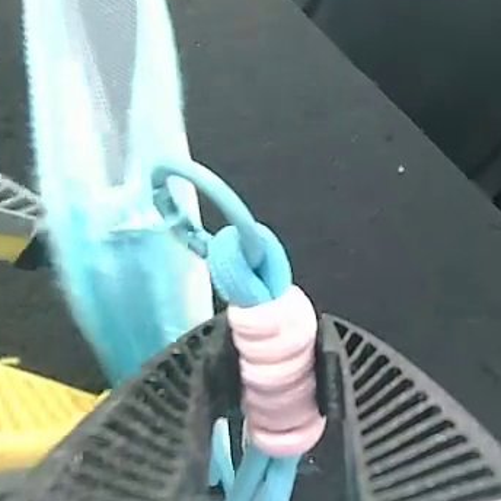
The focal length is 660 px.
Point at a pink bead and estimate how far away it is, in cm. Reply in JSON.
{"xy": [275, 377], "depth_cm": 12.2}
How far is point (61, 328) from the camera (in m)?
0.314
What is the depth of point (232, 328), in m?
0.125
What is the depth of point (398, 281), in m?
0.424
